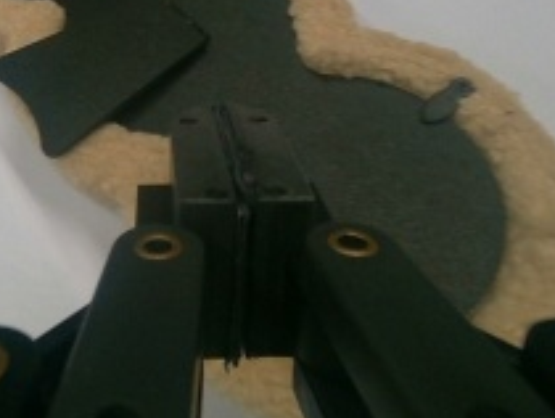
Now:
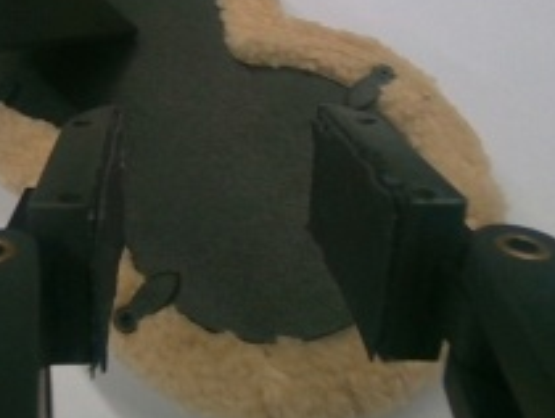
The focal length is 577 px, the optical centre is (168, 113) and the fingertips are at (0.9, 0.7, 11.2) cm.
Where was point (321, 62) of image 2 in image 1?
[396, 73]
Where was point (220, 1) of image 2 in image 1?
[293, 10]
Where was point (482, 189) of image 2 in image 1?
out of view
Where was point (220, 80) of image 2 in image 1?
[293, 90]
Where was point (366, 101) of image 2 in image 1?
[443, 115]
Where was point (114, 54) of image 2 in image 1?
[187, 61]
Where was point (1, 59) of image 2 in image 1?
[77, 63]
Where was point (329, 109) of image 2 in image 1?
[404, 122]
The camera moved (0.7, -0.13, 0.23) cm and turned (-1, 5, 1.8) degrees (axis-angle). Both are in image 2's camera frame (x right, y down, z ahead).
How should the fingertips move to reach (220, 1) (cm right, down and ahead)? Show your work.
Same point in image 1: (293, 10)
Lens distortion: small
Corrected for the turn = (293, 10) rotated by (1, -5, -1.8) degrees = (238, -2)
Disparity in x = 238 - 220 = 18 px
Pixels from centre = 238 - 168 = 70 px
Depth = (focal length * move right - pixels from centre * move ahead) / disparity = (577 * 0.7 - 70 * 0.23) / 18 = (403.9 - 16.1) / 18 = 387.8 / 18 = 21.5 cm
Right of the camera = (x - centre x) * depth / focal length = (220 - 168) * 21.5 / 577 = 1.9 cm
Down from the camera = (y - centre y) * depth / focal length = (1 - 113) * 21.5 / 577 = -4.2 cm
From the fingertips = (right, down, depth) - fingertips = (1.9, -4.2, 21.5) - (0.9, 0.7, 11.2) = (1.0, -4.9, 10.3) cm
Between the fingers? no
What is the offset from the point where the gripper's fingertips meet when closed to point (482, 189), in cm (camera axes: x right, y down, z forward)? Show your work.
Same point in image 1: out of view, so can't triangulate
Depth by eye ≈ 16.4 cm
Right of the camera = (x - centre x) * depth / focal length = (482 - 168) * 16.4 / 577 = 8.9 cm
Down from the camera = (y - centre y) * depth / focal length = (189 - 113) * 16.4 / 577 = 2.2 cm
From the fingertips = (right, down, depth) - fingertips = (8.9, 2.2, 16.4) - (0.9, 0.7, 11.2) = (8.0, 1.5, 5.2) cm
Between the fingers? no
